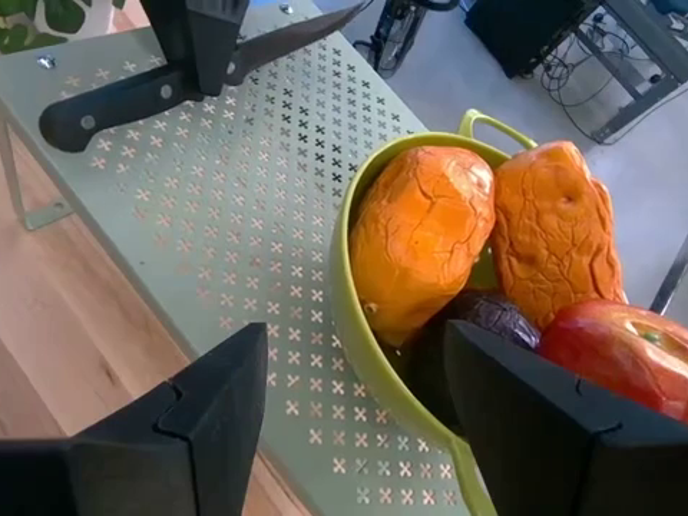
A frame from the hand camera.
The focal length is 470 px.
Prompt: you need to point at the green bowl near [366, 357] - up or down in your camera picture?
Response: down

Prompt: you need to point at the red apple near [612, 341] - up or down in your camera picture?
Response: down

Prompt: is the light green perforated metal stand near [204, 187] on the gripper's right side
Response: no

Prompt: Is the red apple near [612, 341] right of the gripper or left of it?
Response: right

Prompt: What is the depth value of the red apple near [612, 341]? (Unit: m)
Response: 0.141 meters

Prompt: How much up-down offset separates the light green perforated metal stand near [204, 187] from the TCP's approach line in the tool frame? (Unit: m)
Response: 0.006 meters up

